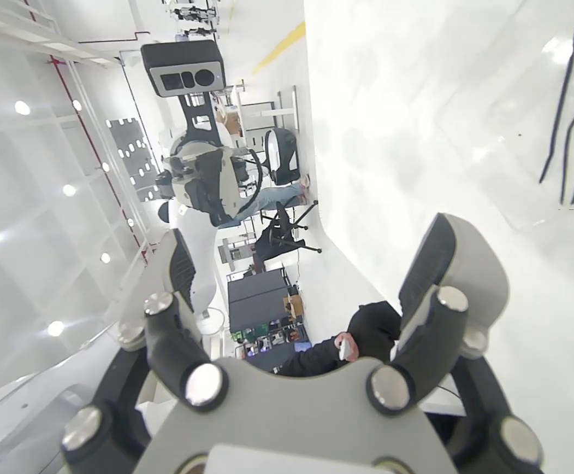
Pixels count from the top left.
The surface at 132,3 sits 490.5 cm from the camera.
A string stretched from the surface at 374,169 to the surface at 467,51 would measure 15.8 cm.
The camera sees the surface at 30,343 at a depth of 393.5 cm.
The direct distance between the surface at 30,343 and the surface at 132,3 works out to 659.9 cm.
Measured from the camera, the surface at 131,229 is 649.6 cm away.
A straight line from the surface at 131,229 to the surface at 370,118 would be 742.9 cm long.
The distance between the lens and the surface at 467,206 is 19.4 cm.
The z-distance from the camera to the surface at 467,51 is 15.9 cm.
